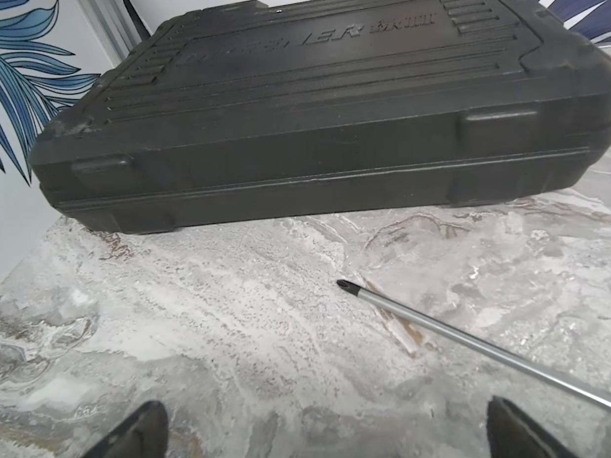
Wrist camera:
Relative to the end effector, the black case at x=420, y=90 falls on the right.
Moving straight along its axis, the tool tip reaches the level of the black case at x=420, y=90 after 14 centimeters.
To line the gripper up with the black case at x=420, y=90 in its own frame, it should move 5 centimeters right and 7 centimeters up.
